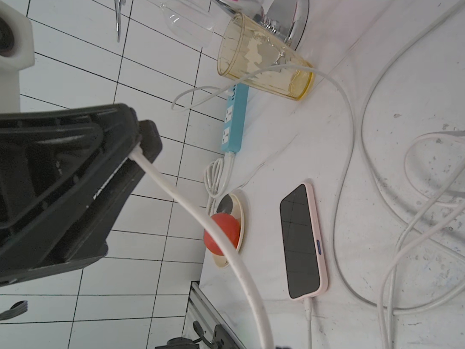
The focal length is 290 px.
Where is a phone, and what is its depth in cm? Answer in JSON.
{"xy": [307, 278], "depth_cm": 38.5}
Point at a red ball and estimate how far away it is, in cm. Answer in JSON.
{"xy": [230, 220], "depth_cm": 58.0}
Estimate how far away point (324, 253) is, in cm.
38.2
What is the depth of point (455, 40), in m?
0.279
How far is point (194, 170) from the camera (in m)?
0.768
